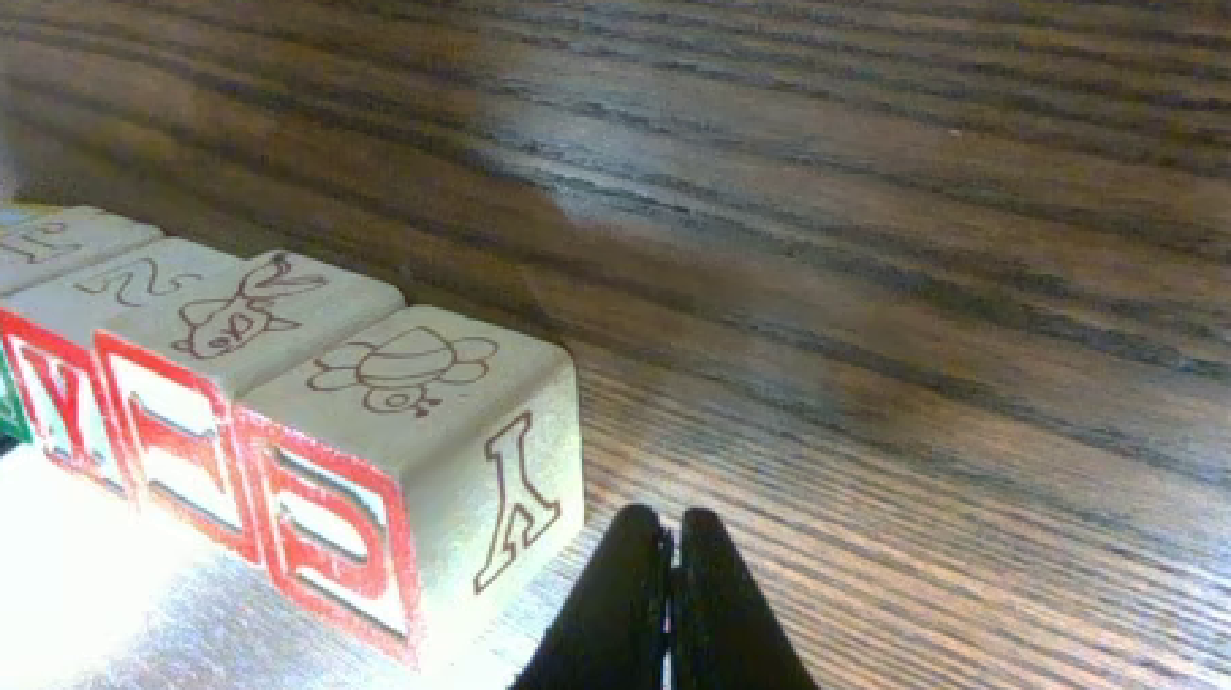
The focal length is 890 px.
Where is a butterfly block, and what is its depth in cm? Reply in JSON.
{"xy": [408, 438], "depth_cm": 9.8}
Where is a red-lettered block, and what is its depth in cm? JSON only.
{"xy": [52, 313], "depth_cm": 12.6}
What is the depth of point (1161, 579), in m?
0.09
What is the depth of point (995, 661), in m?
0.10
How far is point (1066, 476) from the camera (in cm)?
8.7
